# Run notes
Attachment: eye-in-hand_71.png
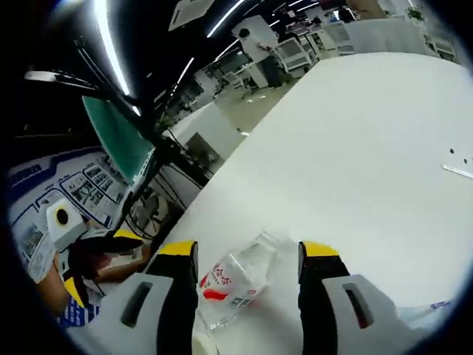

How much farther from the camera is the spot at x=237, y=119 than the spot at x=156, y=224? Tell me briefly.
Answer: By about 62.0 inches.
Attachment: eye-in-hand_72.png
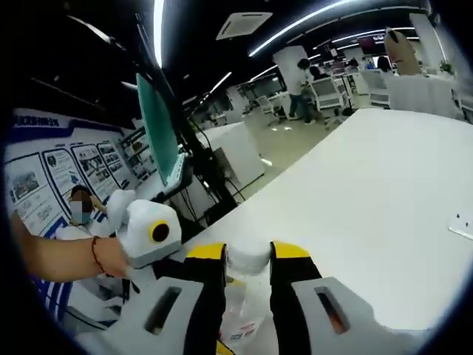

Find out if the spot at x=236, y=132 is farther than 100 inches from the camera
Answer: no
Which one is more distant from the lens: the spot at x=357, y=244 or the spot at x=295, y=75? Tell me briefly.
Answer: The spot at x=295, y=75 is deeper.
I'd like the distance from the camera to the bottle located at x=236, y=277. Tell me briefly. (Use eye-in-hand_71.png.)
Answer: It's about 5.1 inches away.
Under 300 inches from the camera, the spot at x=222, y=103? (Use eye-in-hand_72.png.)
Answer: yes
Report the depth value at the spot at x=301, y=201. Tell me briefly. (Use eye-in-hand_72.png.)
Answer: 12.5 inches, roughly.
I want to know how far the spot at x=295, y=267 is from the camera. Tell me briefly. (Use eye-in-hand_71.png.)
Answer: About 5.7 inches.
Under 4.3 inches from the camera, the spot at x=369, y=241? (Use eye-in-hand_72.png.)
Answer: no
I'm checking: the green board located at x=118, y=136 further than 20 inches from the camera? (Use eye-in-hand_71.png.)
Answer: no
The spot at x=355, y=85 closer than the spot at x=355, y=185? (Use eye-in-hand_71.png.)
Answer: no
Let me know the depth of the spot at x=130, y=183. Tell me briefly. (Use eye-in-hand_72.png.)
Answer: I'd estimate 113.1 inches.
